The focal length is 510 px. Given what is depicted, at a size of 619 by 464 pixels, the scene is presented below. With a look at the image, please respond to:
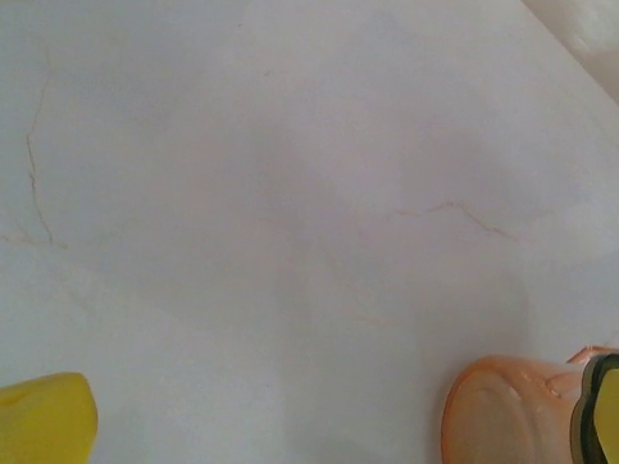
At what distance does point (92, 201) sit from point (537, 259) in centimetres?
31.5

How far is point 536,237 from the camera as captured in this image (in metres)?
0.389

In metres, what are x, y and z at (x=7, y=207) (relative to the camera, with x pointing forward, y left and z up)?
(0.204, 0.120, 0.010)

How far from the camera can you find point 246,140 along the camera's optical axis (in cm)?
27.3

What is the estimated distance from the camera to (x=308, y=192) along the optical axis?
28.4 cm

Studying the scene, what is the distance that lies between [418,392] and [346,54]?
0.220 m

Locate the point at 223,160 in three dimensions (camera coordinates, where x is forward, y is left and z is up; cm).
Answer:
(26.1, 4.4, 3.7)

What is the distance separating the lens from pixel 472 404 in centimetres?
29.5

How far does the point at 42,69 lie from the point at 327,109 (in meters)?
0.155

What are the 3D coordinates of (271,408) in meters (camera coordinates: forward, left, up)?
(0.236, 0.017, -0.081)

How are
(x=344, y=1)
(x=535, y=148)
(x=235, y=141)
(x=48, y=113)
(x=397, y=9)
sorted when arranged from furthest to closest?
(x=535, y=148), (x=397, y=9), (x=344, y=1), (x=235, y=141), (x=48, y=113)

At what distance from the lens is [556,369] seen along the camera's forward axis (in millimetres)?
323

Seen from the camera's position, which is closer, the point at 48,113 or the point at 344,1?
the point at 48,113

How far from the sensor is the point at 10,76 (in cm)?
21.9

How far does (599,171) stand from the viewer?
47.9 cm

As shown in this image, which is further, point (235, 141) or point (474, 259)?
point (474, 259)

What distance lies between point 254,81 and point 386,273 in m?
0.135

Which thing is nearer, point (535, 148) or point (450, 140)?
point (450, 140)

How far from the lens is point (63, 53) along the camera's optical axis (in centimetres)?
23.4

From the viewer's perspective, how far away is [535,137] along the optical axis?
0.432 meters

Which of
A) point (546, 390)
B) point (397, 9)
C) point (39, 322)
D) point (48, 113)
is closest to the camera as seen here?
point (39, 322)

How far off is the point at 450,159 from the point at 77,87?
245 millimetres
